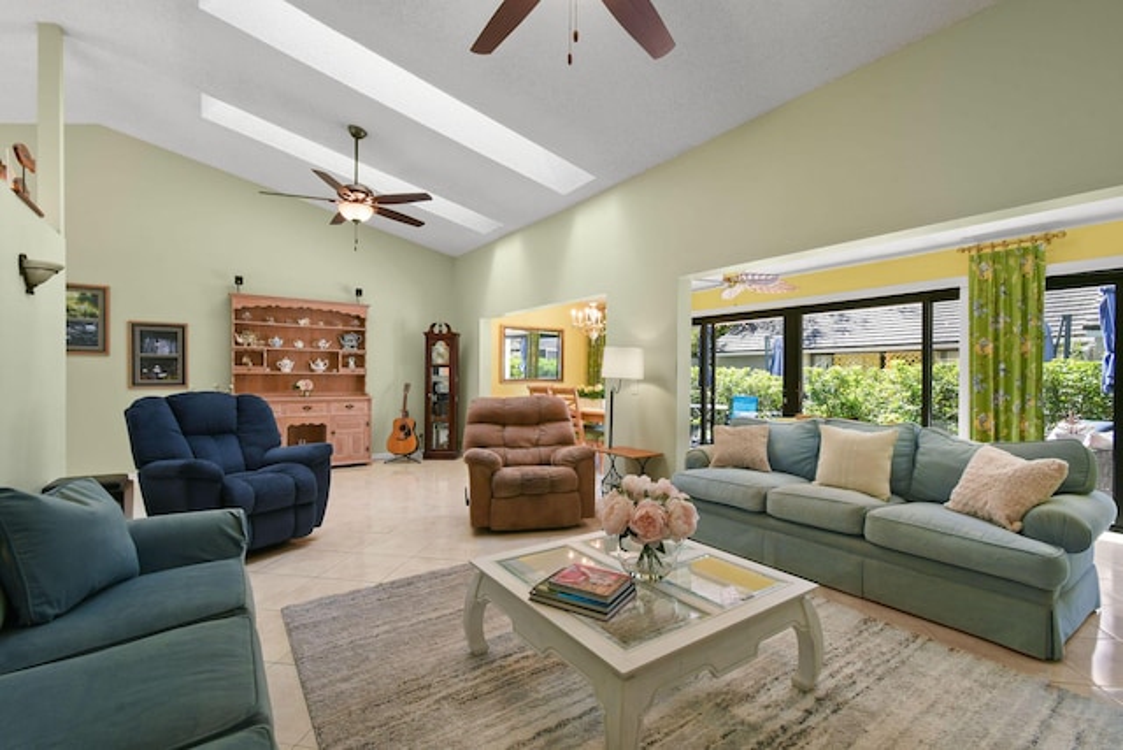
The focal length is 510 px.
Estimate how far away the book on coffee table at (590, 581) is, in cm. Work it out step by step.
Edges: (535, 590), (633, 581)
Real size ≈ 34.8 cm
Size in the image = √((633 - 535)² + (590 - 581)²) = 98 px
Distance from the camera = focal length · real size / size in the image = 510 · 34.8 / 98 = 181.1 cm
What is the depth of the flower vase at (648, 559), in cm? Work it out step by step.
Edges: (612, 555), (677, 561)
Real size ≈ 25.5 cm
Size in the image = √((677 - 612)² + (561 - 555)²) = 65 px
Distance from the camera = focal length · real size / size in the image = 510 · 25.5 / 65 = 200.1 cm
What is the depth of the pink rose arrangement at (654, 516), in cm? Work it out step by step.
Edges: (598, 516), (698, 516)
Real size ≈ 37.5 cm
Size in the image = 698 - 598 = 100 px
Distance from the camera = focal length · real size / size in the image = 510 · 37.5 / 100 = 191.2 cm
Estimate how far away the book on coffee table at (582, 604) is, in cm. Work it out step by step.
Edges: (529, 598), (634, 596)
Real size ≈ 35.9 cm
Size in the image = √((634 - 529)² + (598 - 596)²) = 105 px
Distance from the camera = focal length · real size / size in the image = 510 · 35.9 / 105 = 174.4 cm
